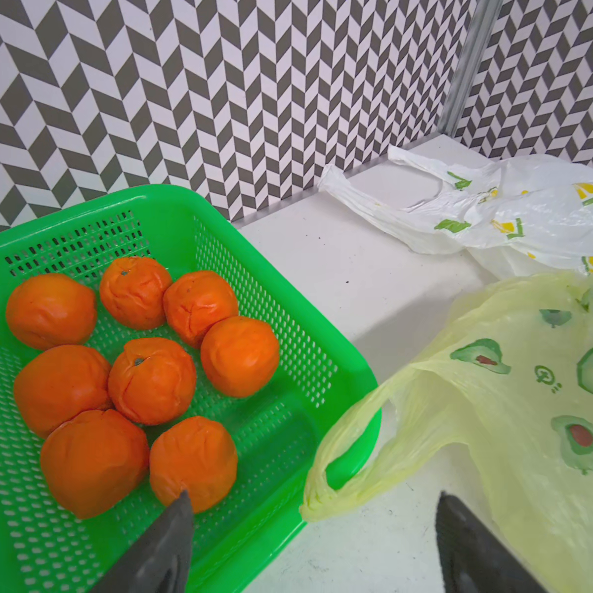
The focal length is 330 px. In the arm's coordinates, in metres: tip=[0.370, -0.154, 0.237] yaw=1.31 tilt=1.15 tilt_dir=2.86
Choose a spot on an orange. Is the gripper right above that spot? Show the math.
Orange: at (192, 462)
Where the gripper would land: (285, 567)
Offset right in the image ≈ -0.072 m
Offset up in the image ≈ 0.057 m
Image right, in the arm's axes = (cos(yaw), sin(yaw)) = (cos(1.31), sin(1.31)) = (0.258, 0.966)
Image up, in the arm's axes = (-sin(yaw), cos(yaw)) = (-0.966, 0.258)
Move = offset right × image right + offset up × image up = -0.072 × (0.258, 0.966) + 0.057 × (-0.966, 0.258) = (-0.074, -0.055) m
Target = tip + move = (0.370, -0.154) + (-0.074, -0.055) = (0.296, -0.209) m
Distance to move = √((-0.074)² + (-0.055)²) = 0.092 m
Lined up (within 0.02 m)? 0.092 ≥ 0.02, so no
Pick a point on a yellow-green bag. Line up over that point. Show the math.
Yellow-green bag: at (581, 388)
Where the gripper would land: (285, 567)
Offset right in the image ≈ 0.247 m
Offset up in the image ≈ 0.108 m
Image right, in the arm's axes = (cos(yaw), sin(yaw)) = (cos(1.31), sin(1.31)) = (0.258, 0.966)
Image up, in the arm's axes = (-sin(yaw), cos(yaw)) = (-0.966, 0.258)
Move = offset right × image right + offset up × image up = 0.247 × (0.258, 0.966) + 0.108 × (-0.966, 0.258) = (-0.041, 0.266) m
Target = tip + move = (0.370, -0.154) + (-0.041, 0.266) = (0.329, 0.112) m
Distance to move = √((-0.041)² + 0.266²) = 0.269 m
Lined up to begin with (within 0.02 m)? 0.269 ≥ 0.02, so no
